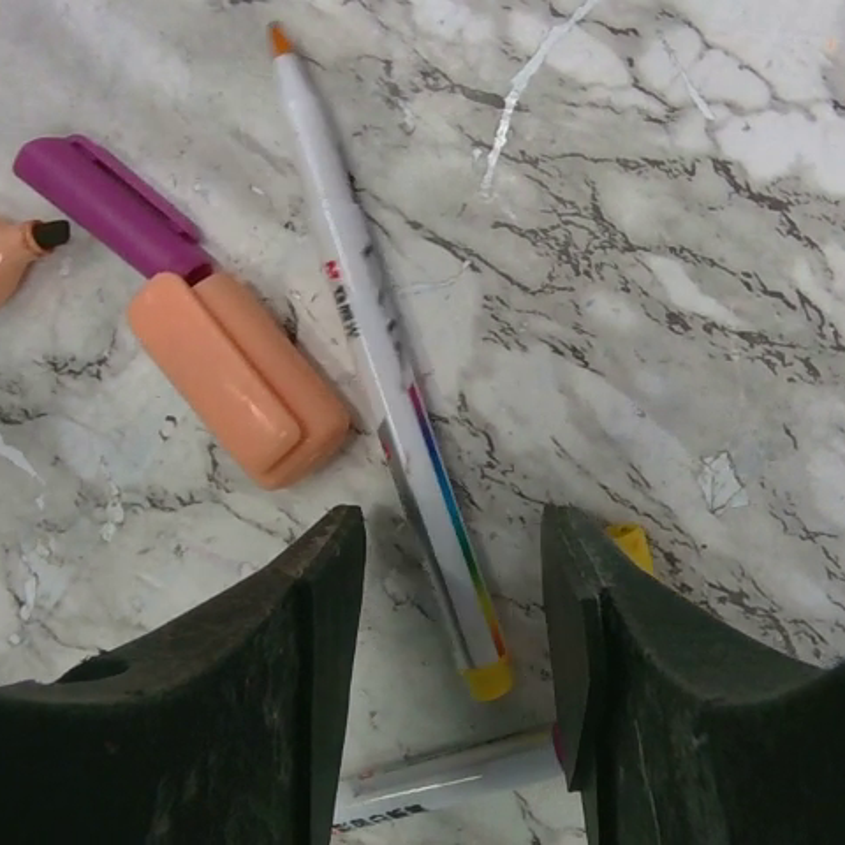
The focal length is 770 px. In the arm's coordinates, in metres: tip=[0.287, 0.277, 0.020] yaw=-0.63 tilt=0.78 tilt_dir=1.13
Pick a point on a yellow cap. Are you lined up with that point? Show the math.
Yellow cap: at (492, 678)
Where the gripper would land if lowered straight down: (454, 521)
Error right in the image: about 0.008 m
Error up in the image: about -0.033 m
Image right, in the arm's axes = (cos(yaw), sin(yaw)) = (cos(-0.63), sin(-0.63)) = (0.808, -0.589)
Image up, in the arm's axes = (-sin(yaw), cos(yaw)) = (0.589, 0.808)
Move = error right * image right + error up * image up = 0.008 * (0.808, -0.589) + (-0.033) * (0.589, 0.808) = (-0.013, -0.031) m
Goal = tip + move = (0.287, 0.277) + (-0.013, -0.031) = (0.274, 0.246) m
Distance to move = sqrt((-0.013)^2 + (-0.031)^2) = 0.034 m
Lined up (within 0.02 m)? 0.034 >= 0.02, so no
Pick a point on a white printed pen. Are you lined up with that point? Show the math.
White printed pen: at (351, 268)
Where the gripper would land if lowered straight down: (454, 521)
Error right in the image: about -0.020 m
Error up in the image: about 0.049 m
Image right, in the arm's axes = (cos(yaw), sin(yaw)) = (cos(-0.63), sin(-0.63)) = (0.808, -0.589)
Image up, in the arm's axes = (-sin(yaw), cos(yaw)) = (0.589, 0.808)
Move = error right * image right + error up * image up = -0.020 * (0.808, -0.589) + 0.049 * (0.589, 0.808) = (0.013, 0.051) m
Goal = tip + move = (0.287, 0.277) + (0.013, 0.051) = (0.300, 0.328) m
Distance to move = sqrt(0.013^2 + 0.051^2) = 0.053 m
Lined up (within 0.02 m)? 0.053 >= 0.02, so no
